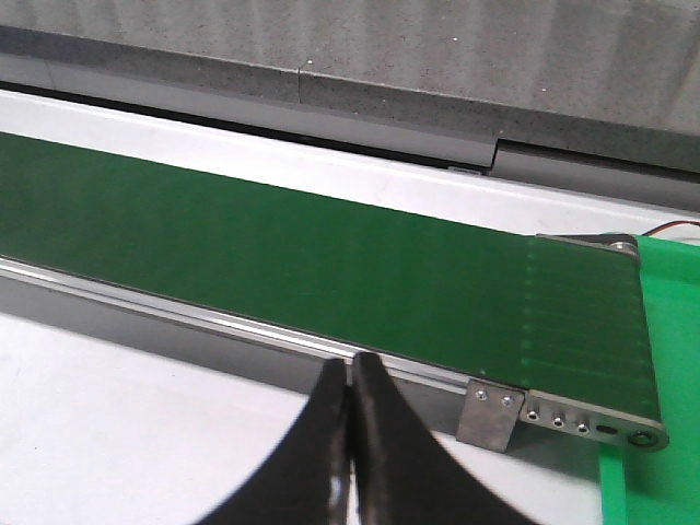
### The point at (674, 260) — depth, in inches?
19.4 inches

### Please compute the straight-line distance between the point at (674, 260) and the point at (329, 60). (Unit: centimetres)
40.7 centimetres

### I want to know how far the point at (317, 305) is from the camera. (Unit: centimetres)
37.6 centimetres

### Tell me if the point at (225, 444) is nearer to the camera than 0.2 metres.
no

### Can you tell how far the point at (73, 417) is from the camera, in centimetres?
38.4 centimetres

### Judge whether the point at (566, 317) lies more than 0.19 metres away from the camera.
yes

